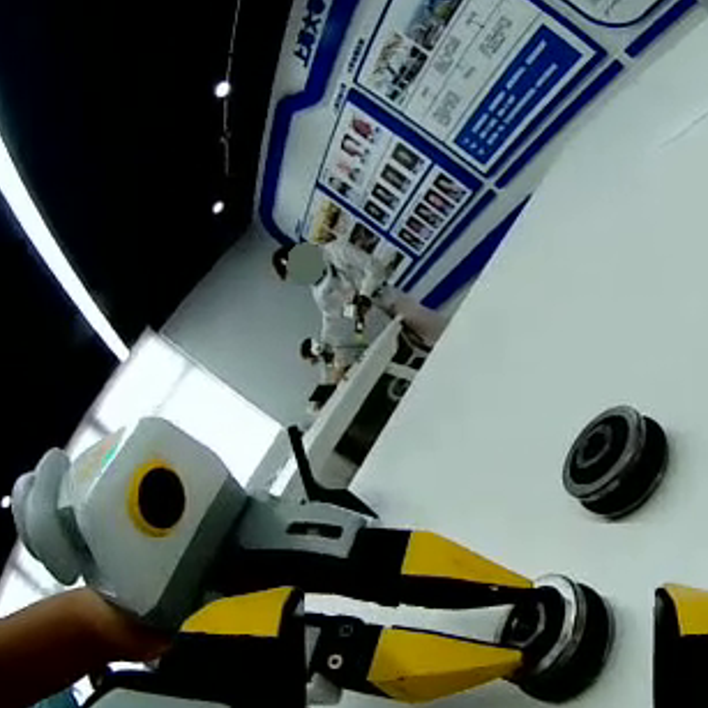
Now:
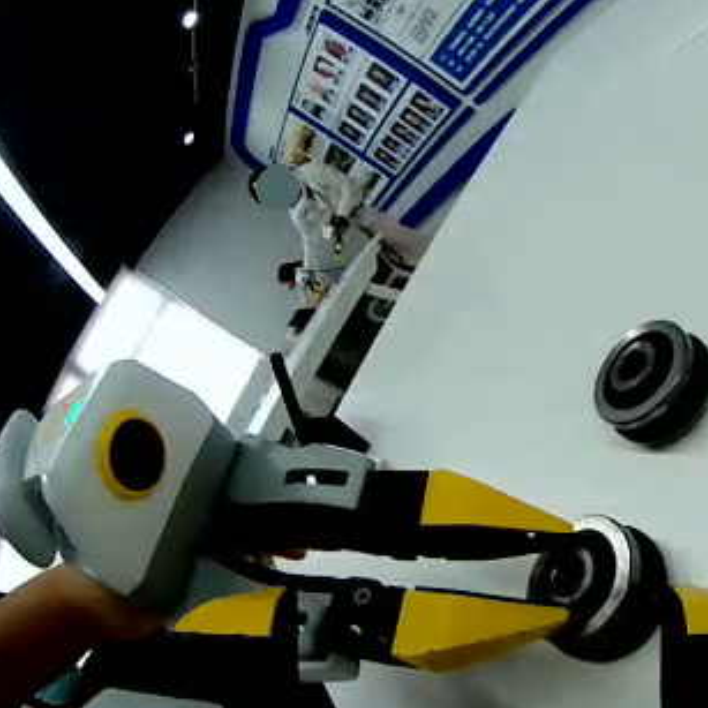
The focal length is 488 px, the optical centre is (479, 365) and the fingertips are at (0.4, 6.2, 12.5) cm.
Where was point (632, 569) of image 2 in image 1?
[578, 621]
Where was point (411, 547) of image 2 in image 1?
[394, 595]
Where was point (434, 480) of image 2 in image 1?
[416, 538]
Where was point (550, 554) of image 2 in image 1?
[514, 607]
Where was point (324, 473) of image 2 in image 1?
[322, 527]
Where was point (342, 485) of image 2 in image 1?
[337, 538]
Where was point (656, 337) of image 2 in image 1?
[615, 421]
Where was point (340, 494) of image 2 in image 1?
[334, 545]
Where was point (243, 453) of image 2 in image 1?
[252, 505]
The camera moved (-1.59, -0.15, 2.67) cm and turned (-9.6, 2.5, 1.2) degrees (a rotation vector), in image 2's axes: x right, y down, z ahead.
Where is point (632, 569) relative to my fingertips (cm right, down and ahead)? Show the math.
Match in image 1: (578, 621)
Lens distortion: significant, but it mostly cancels in the depth
With the camera's turn undone = (578, 621) rotated by (9.6, -2.5, -1.2) degrees = (554, 521)
Shift in x = 554 - 632 = -78 px
Pixels from centre = 554 - 479 = 75 px
Depth = (focal length * move right - pixels from centre * move ahead) / shift = (488 * (-1.59) - 75 * 2.67) / (-78) = (-775.92 - 200.25) / (-78) = -976.17 / (-78) = 12.5 cm
Right of the camera: about 4.3 cm
Down from the camera: about 5.8 cm
Offset = (right, down, depth) - fingertips = (4.3, 5.8, 12.5) - (0.4, 6.2, 12.5) = (3.9, -0.4, 0.0) cm
Between the fingers? maybe
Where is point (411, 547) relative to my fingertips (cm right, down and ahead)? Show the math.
Match in image 1: (394, 595)
Lens distortion: too large to triangulate
Depth: about 14.8 cm
Right of the camera: about -2.2 cm
Down from the camera: about 5.8 cm
Offset = (right, down, depth) - fingertips = (-2.2, 5.8, 14.8) - (0.4, 6.2, 12.5) = (-2.6, -0.4, 2.3) cm
Between the fingers? no
